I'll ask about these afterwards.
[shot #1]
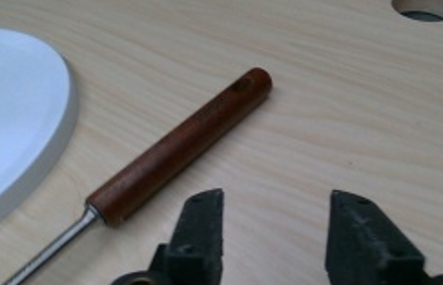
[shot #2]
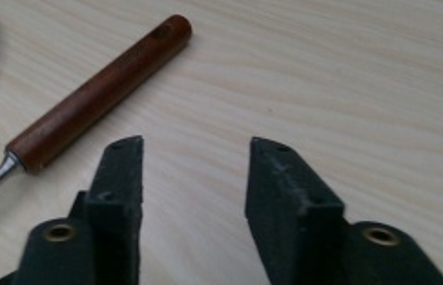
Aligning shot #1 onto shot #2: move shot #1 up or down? Up.
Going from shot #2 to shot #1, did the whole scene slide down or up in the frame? Down.
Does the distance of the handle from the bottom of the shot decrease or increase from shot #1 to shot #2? Increase.
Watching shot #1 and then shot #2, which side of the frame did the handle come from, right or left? Right.
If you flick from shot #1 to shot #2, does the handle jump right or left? Left.
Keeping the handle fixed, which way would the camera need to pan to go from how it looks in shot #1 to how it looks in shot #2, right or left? Right.
